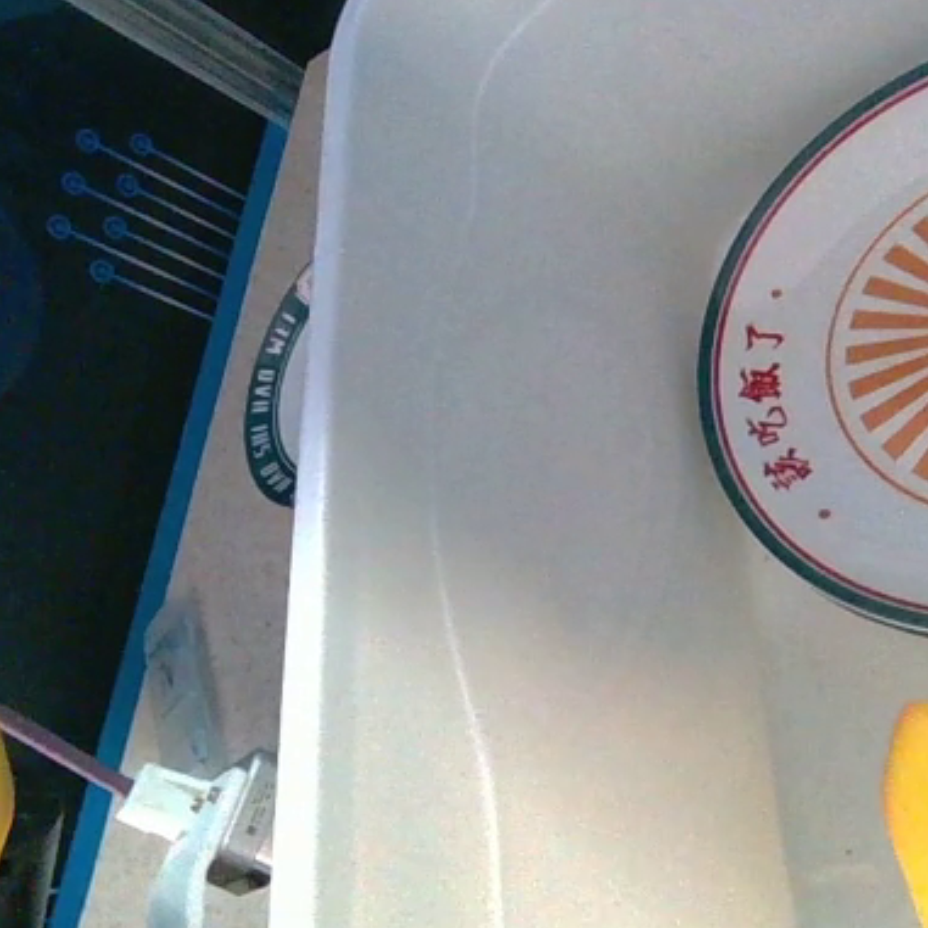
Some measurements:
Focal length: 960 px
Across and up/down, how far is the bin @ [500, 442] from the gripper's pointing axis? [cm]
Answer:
1.7 cm right, then 5.0 cm down.
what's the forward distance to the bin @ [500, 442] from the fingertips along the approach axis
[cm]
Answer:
15.5 cm.
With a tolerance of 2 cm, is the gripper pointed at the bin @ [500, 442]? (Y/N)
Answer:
N.
